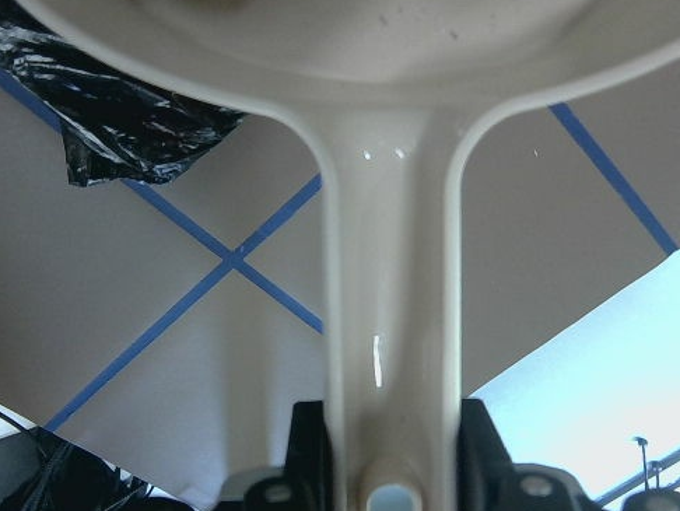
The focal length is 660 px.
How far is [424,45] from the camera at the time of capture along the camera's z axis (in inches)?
7.64

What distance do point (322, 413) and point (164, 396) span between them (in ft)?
1.398

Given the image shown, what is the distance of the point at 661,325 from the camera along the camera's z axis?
1417 millimetres

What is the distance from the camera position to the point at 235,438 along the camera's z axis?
0.573 m

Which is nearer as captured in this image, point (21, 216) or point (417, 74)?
point (417, 74)

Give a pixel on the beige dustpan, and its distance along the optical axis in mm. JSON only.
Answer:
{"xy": [389, 297], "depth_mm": 147}

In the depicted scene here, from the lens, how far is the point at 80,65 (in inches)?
12.03

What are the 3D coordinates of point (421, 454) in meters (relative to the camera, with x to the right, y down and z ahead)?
(0.018, 0.045, 0.145)

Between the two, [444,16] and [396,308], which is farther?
[444,16]

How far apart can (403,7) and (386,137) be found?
65 mm

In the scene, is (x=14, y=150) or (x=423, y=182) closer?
(x=423, y=182)

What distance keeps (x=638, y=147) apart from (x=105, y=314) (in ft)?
1.333

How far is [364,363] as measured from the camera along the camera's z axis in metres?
0.147

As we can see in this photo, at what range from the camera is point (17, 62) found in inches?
11.76

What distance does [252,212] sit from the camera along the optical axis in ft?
1.514

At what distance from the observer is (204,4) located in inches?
7.63

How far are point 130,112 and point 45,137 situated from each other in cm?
13.8

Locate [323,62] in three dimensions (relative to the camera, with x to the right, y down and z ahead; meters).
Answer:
(-0.005, -0.057, 0.196)
